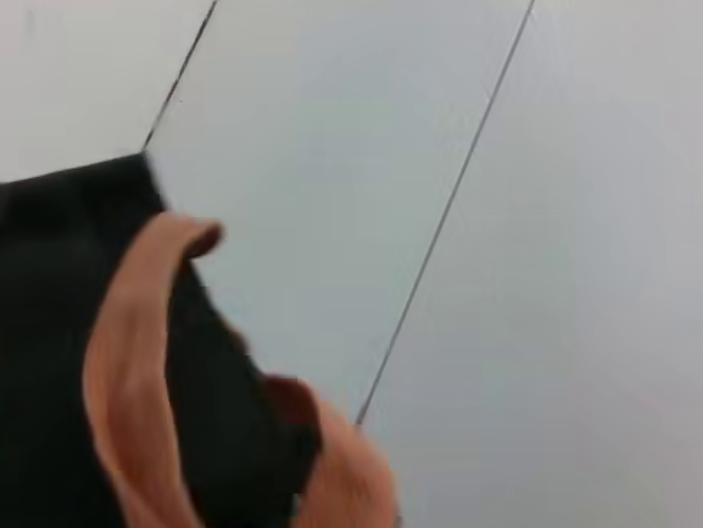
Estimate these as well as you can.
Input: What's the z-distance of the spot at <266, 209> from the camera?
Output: Its depth is about 79.2 centimeters.
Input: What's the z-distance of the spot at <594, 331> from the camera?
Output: Its depth is about 58.4 centimeters.
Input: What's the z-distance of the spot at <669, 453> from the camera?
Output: Its depth is about 52.9 centimeters.
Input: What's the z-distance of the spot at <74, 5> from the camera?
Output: Its depth is about 85.5 centimeters.
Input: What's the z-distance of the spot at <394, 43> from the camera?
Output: Its depth is about 78.4 centimeters.
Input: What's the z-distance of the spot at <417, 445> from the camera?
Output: Its depth is about 62.4 centimeters.
